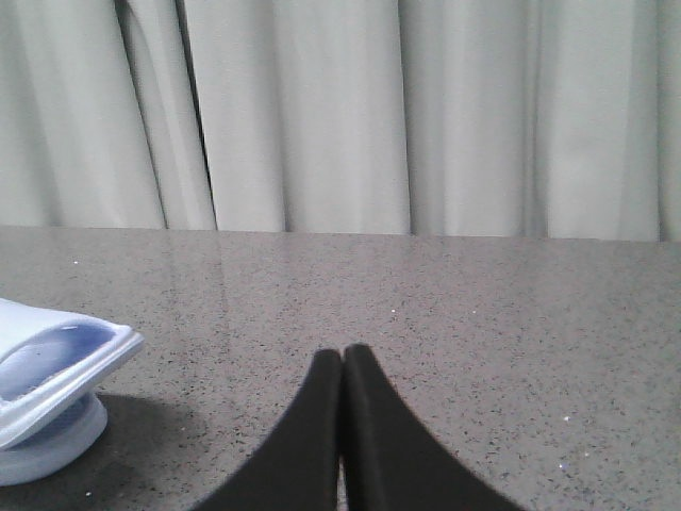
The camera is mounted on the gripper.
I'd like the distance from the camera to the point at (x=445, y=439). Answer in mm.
326
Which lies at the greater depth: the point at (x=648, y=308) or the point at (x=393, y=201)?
point at (x=393, y=201)
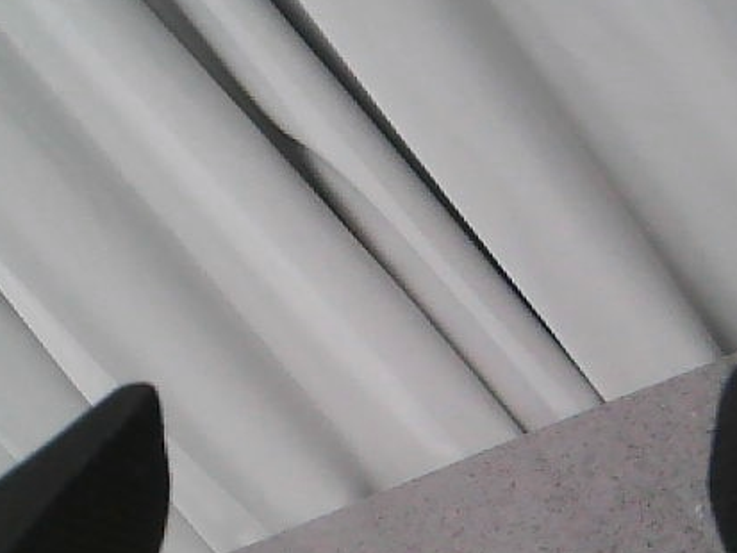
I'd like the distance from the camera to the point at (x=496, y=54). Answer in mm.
565
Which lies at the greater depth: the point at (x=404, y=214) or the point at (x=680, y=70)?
point at (x=404, y=214)
